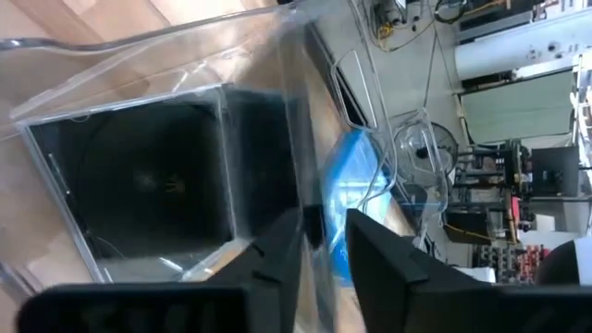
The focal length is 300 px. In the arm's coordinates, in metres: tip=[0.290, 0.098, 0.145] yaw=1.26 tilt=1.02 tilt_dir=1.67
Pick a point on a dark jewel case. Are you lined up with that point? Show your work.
Dark jewel case: at (139, 179)
Where the gripper would land if lowered vertically: (124, 199)
Gap right in the image ≈ 0.010 m
Gap up in the image ≈ 0.013 m
Image right, in the arm's axes = (cos(yaw), sin(yaw)) = (cos(1.26), sin(1.26)) = (0.306, 0.952)
Image up, in the arm's axes = (-sin(yaw), cos(yaw)) = (-0.952, 0.306)
Move = gap right * image right + gap up * image up = 0.010 * (0.306, 0.952) + 0.013 * (-0.952, 0.306) = (-0.009, 0.013) m
Target = tip + move = (0.290, 0.098) + (-0.009, 0.013) = (0.281, 0.111) m
Distance to move = sqrt((-0.009)^2 + 0.013^2) = 0.016 m
Lined up (within 0.02 m)? 0.016 < 0.02, so yes
